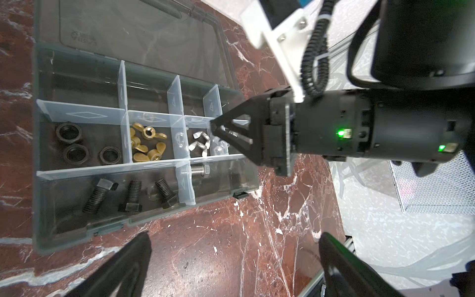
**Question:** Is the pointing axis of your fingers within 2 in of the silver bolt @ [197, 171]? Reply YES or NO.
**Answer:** NO.

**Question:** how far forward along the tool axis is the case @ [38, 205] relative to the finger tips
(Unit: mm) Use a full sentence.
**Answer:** The approach-axis offset between the TCP and the case @ [38, 205] is 54 mm.

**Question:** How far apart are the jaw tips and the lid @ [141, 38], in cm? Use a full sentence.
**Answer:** The separation between the fingertips and the lid @ [141, 38] measures 34.7 cm.

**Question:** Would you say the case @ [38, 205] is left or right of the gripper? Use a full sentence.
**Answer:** In this image, the case @ [38, 205] sits on the gripper's left.

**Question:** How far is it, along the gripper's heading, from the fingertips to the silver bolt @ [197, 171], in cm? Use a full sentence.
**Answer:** Only counting the approach direction, the silver bolt @ [197, 171] is forward of the fingertip plane by 18.2 cm.

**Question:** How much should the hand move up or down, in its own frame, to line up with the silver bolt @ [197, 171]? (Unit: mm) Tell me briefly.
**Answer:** Go 77 mm down.

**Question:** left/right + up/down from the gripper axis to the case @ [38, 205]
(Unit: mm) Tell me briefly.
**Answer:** Move 179 mm left and 24 mm down.

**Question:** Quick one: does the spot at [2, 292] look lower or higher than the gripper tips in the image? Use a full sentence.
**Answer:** In the image, the spot at [2, 292] appears lower than the gripper tips.

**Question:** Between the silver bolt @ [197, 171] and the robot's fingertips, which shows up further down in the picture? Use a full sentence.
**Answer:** The robot's fingertips are further down in the picture.

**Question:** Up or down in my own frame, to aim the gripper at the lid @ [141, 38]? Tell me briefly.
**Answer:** The gripper should go up.

